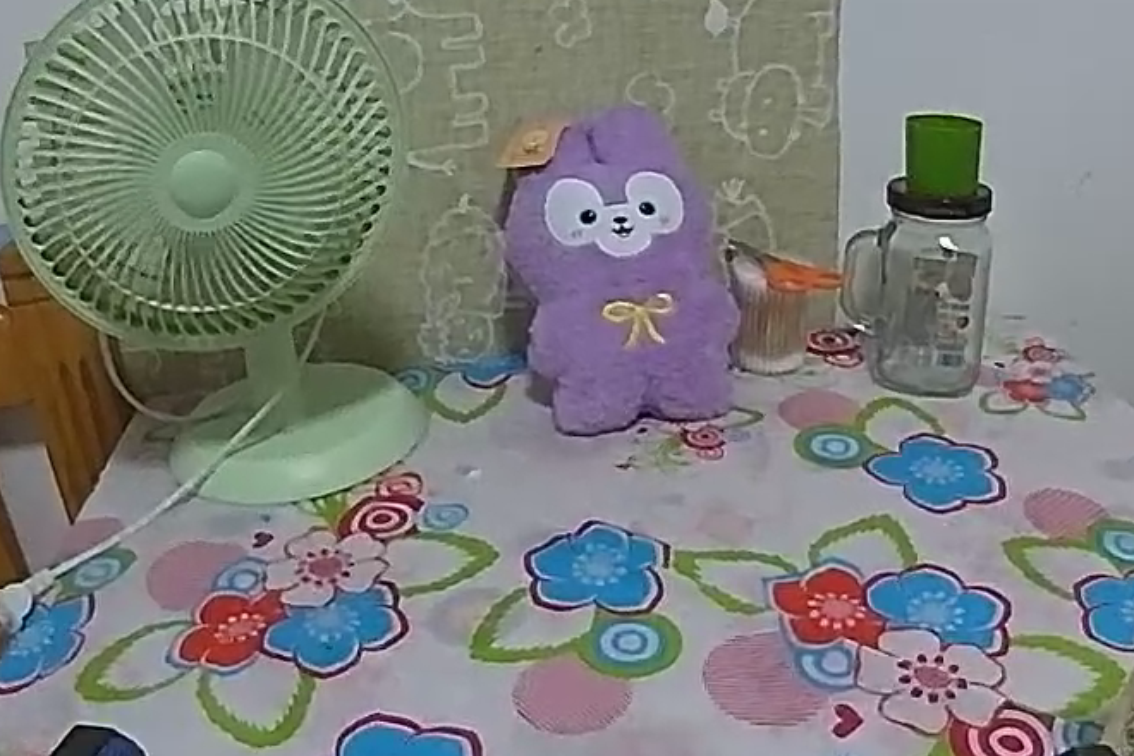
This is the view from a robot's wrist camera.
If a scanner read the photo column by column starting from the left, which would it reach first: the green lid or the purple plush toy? the purple plush toy
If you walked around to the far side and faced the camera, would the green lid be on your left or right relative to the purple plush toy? left
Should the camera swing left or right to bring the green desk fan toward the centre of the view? left
